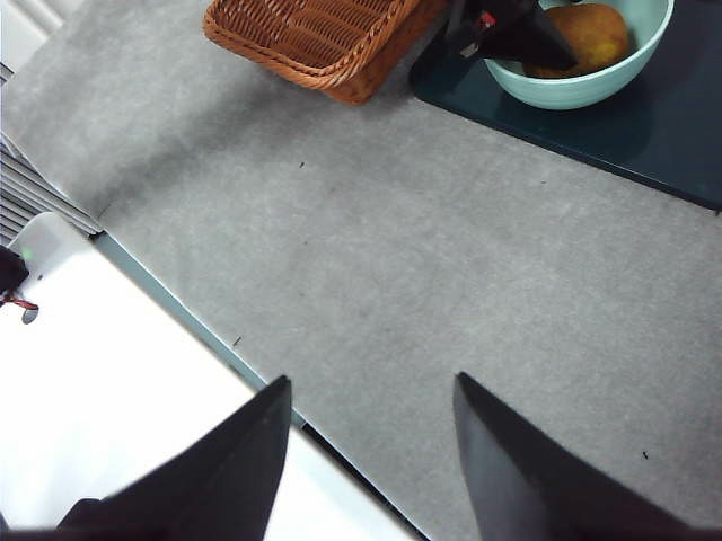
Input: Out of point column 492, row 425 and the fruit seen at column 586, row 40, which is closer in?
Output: point column 492, row 425
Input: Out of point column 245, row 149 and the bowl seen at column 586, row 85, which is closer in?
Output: bowl seen at column 586, row 85
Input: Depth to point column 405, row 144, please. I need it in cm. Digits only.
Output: 40.6
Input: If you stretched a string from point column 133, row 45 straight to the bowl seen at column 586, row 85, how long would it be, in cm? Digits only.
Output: 52.4
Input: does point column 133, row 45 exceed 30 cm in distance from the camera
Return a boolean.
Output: True
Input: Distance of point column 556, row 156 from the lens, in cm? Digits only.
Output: 35.7
